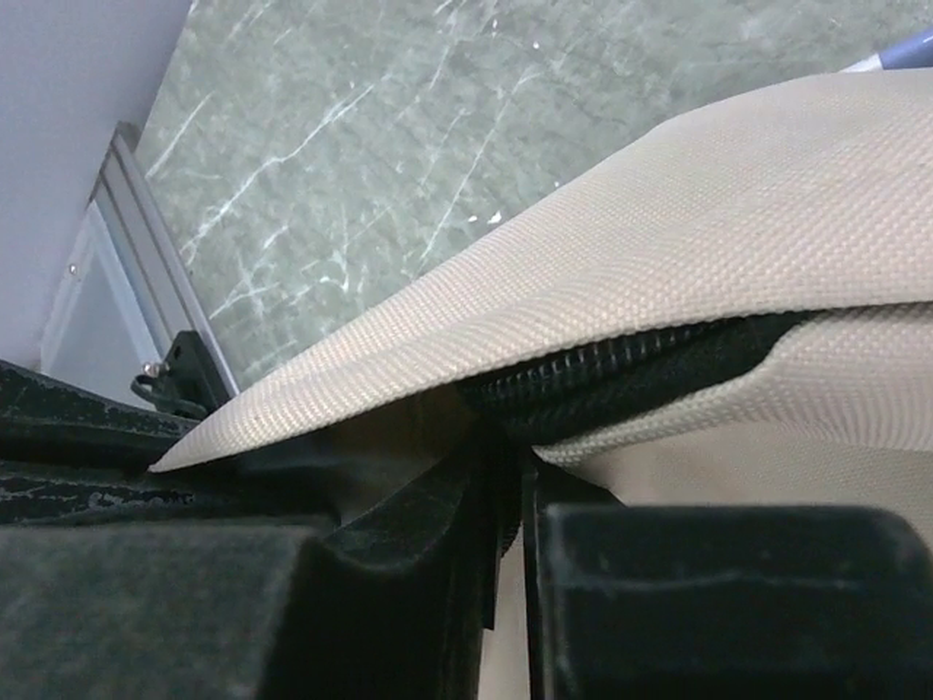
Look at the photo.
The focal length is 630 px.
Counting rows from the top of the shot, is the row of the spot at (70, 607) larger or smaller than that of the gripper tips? Larger
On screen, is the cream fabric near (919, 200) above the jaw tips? Yes
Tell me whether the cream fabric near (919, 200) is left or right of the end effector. Right
